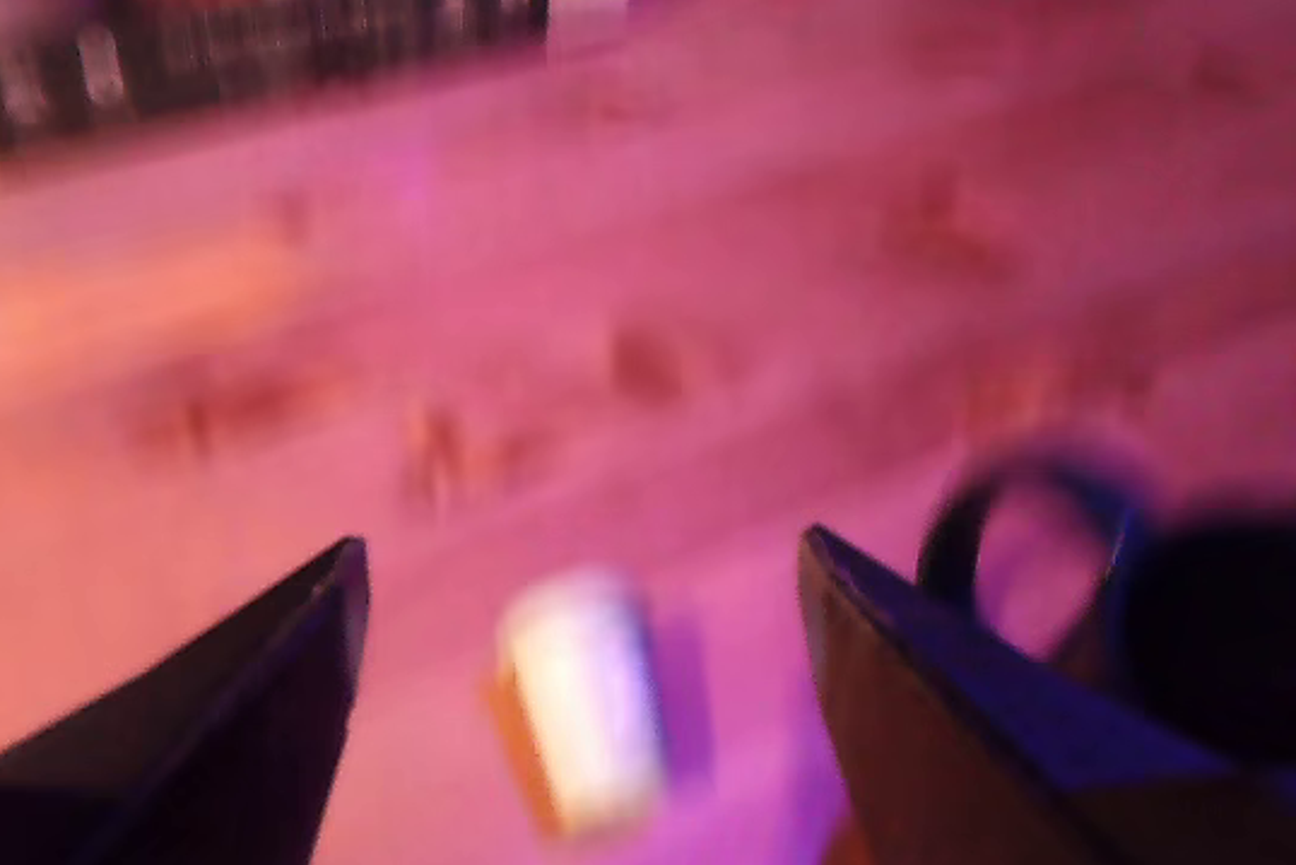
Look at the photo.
Determine whether the capsule seen at (581, 704) is narrower than 1 cm.

nope

Give the depth of the cup seen at (1215, 642) relative to the camera. Report lengths in cm.

19.0

How much length does the capsule seen at (581, 704) have? Report lengths in cm.

6.0

